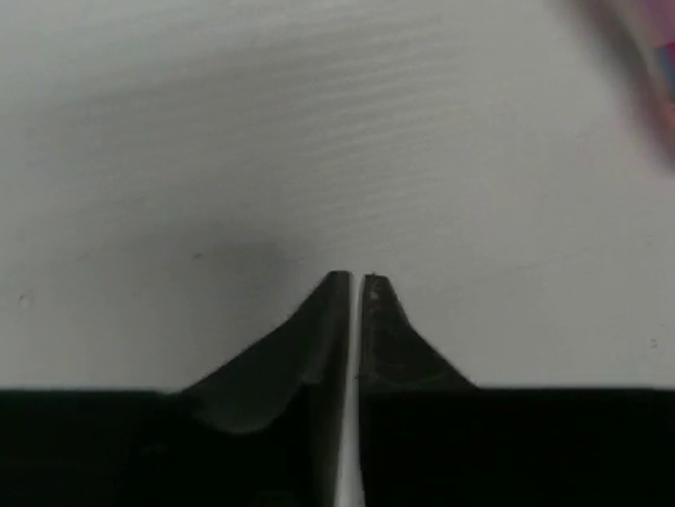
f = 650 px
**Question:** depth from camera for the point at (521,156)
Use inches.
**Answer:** Somewhere near 8.6 inches.

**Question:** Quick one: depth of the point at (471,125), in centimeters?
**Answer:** Somewhere near 20.9 centimeters.

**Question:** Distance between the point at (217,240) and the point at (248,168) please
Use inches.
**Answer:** Just about 1.0 inches.

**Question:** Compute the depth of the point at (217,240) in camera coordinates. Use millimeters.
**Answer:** Roughly 210 millimeters.

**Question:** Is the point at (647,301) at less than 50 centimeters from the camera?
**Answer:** Yes.

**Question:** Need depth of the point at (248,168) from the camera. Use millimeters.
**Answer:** Approximately 202 millimeters.

